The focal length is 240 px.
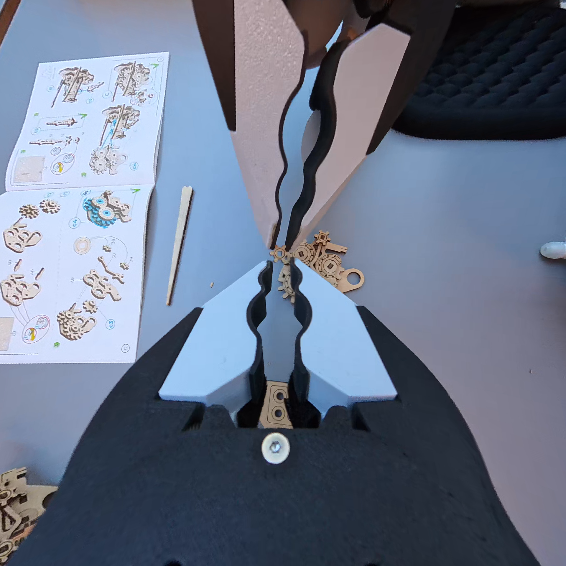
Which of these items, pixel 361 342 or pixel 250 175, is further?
pixel 250 175

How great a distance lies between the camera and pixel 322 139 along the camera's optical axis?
113mm

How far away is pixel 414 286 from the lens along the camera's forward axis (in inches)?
7.11

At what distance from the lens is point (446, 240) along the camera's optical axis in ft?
0.613

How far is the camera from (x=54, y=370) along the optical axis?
0.182 m

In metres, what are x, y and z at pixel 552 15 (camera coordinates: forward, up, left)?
(0.204, 0.230, -0.231)

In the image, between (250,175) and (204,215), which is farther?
(204,215)

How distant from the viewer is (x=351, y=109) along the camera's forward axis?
10.0cm

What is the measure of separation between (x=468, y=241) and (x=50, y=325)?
0.336m

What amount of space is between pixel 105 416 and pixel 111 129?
0.274 metres

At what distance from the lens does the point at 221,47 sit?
83 mm

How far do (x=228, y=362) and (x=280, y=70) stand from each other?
0.349 feet

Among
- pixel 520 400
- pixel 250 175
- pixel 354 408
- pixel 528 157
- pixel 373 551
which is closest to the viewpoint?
pixel 373 551

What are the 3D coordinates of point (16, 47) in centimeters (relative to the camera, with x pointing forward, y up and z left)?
(26.0, 25.8, 29.2)

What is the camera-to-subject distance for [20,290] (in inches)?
7.70

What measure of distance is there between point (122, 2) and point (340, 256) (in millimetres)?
377

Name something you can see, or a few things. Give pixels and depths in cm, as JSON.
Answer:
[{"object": "booklet", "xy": [82, 208], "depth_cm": 20.4}, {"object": "wooden stick", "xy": [178, 244], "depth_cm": 19.6}, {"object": "counter", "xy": [428, 306], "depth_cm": 17.7}, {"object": "tiny gear", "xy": [279, 253], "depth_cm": 15.1}, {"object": "gear plate", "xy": [327, 266], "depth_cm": 17.8}]

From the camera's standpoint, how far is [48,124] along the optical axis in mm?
234
